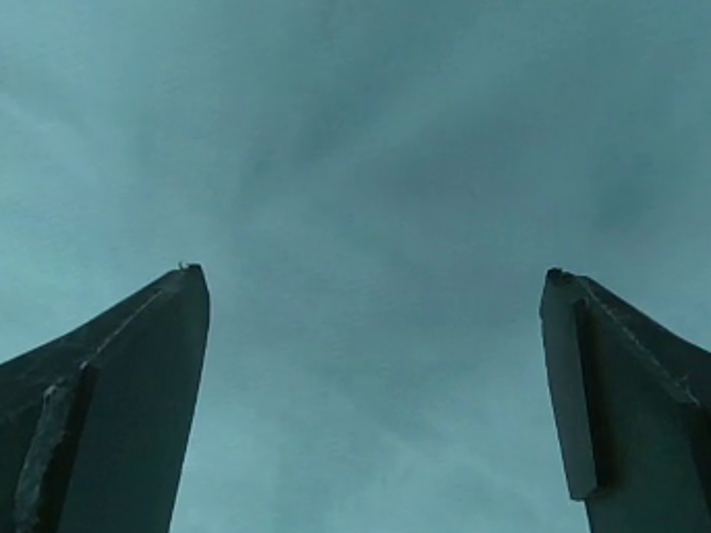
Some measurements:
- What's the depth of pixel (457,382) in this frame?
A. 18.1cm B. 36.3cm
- A.
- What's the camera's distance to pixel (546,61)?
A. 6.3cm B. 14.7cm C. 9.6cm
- B.
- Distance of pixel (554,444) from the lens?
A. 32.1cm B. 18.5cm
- B.
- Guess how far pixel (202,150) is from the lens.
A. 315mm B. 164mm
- B.
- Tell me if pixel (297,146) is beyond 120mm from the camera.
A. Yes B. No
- A.
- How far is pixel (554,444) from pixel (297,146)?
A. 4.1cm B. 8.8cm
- B.
